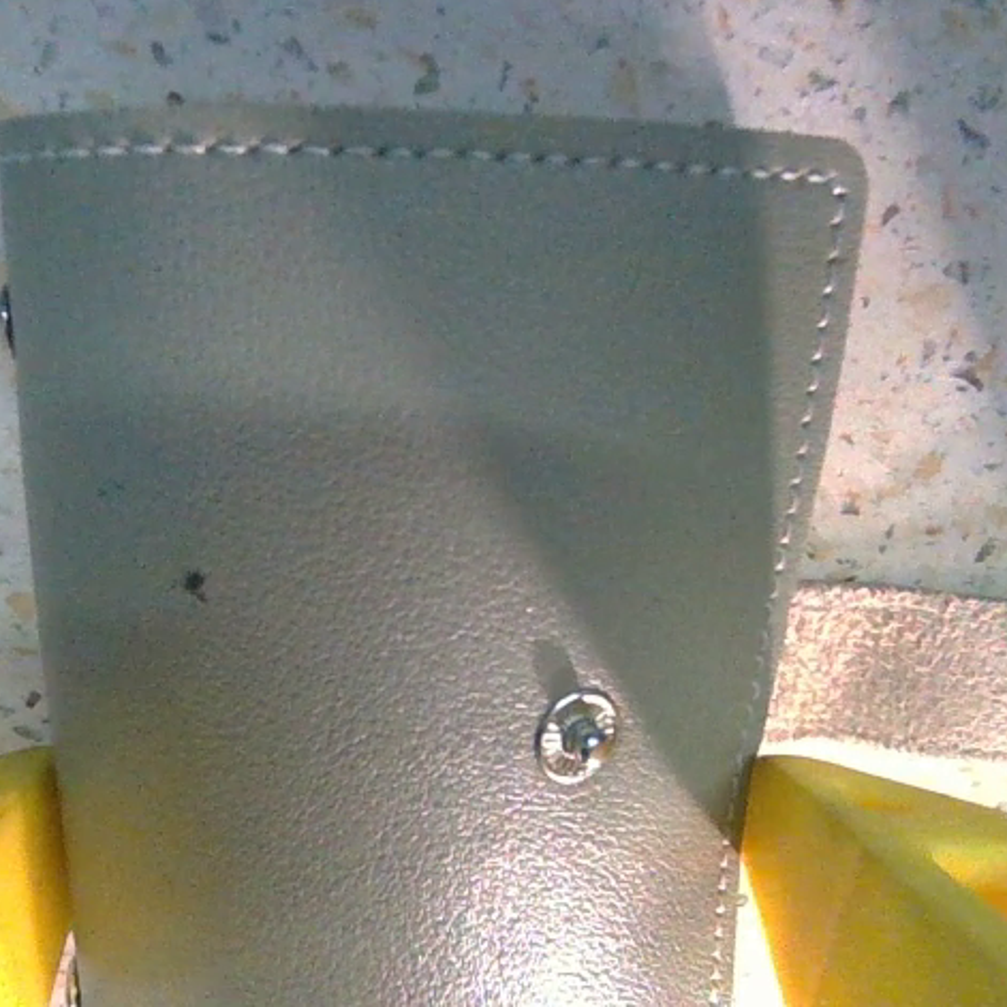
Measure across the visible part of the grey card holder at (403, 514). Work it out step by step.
Physical span ≈ 7.1 cm
Opposite edges: (33, 556), (800, 556)
Apparent span = 800 - 33 = 767 px
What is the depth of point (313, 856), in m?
0.077
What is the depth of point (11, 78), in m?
0.077
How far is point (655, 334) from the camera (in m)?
0.069
